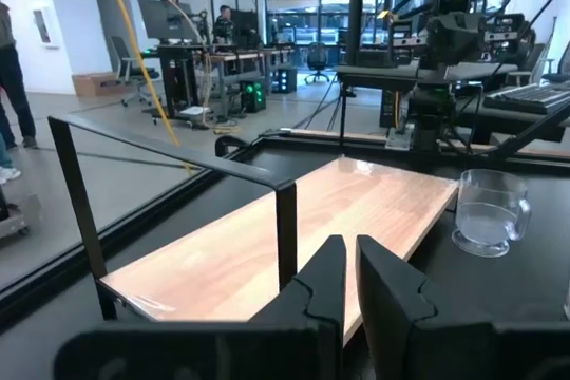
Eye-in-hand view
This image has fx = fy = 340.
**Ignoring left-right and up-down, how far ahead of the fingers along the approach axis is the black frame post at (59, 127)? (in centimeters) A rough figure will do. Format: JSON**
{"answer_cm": 13}

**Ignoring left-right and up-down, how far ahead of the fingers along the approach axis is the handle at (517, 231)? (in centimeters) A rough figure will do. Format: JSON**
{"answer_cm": 24}

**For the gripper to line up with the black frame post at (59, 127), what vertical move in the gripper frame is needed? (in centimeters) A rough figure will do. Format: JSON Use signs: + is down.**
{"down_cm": -2}

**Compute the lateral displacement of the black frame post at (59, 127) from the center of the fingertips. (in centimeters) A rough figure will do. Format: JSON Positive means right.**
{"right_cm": -18}

